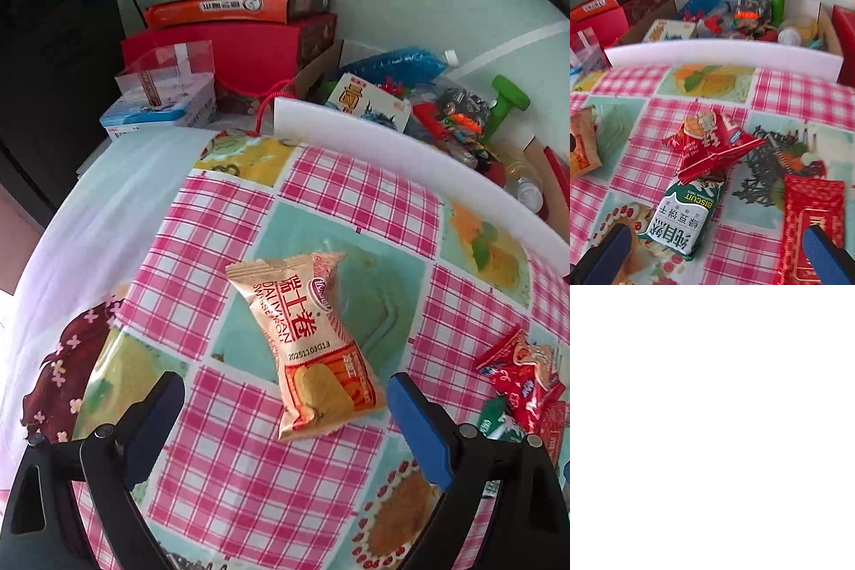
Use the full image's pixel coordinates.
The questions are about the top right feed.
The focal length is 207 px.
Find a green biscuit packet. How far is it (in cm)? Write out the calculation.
Position in the image: (683, 219)
Endpoints: (661, 199), (709, 221)
Size in the image = √((709 − 661)² + (221 − 199)²) = 53 px
Actual size ≈ 4.2 cm
Distance from the camera = focal length × actual size ÷ size in the image = 207 × 4.2 ÷ 53 = 16.4 cm
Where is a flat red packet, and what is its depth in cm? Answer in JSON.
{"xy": [797, 252], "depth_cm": 14.3}
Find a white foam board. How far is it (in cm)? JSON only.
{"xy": [722, 54], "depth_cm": 26.6}
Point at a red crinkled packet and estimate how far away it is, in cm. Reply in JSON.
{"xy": [712, 143], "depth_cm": 16.0}
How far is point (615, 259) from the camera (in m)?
0.08
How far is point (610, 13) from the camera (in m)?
0.34
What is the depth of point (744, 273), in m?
0.15
